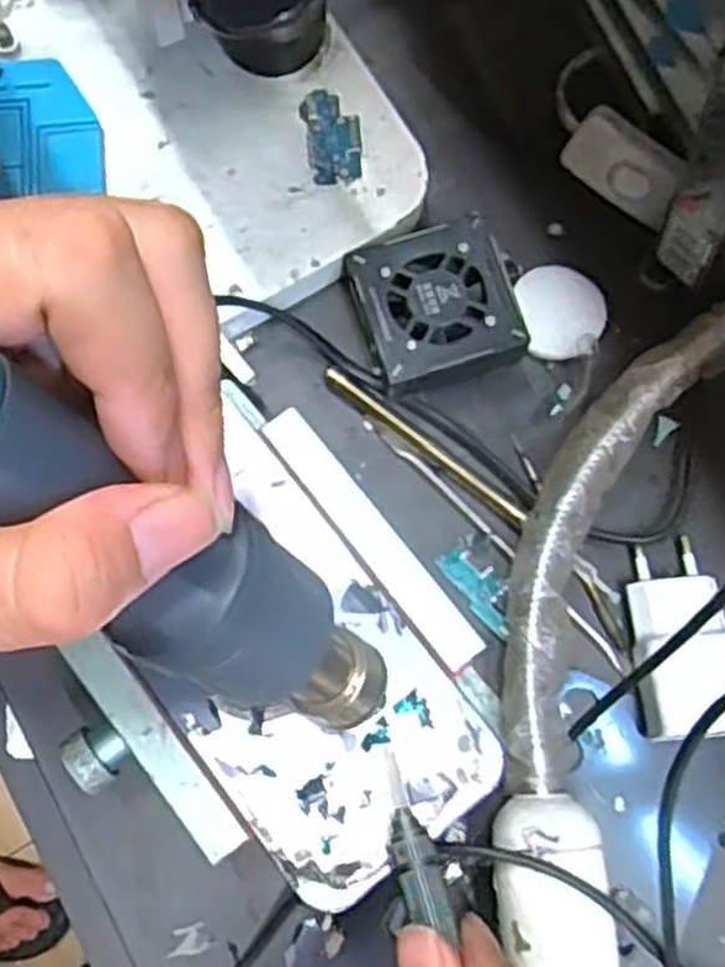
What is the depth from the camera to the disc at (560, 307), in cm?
37.5
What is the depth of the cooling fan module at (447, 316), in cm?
37.1
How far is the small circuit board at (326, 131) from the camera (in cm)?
37.3
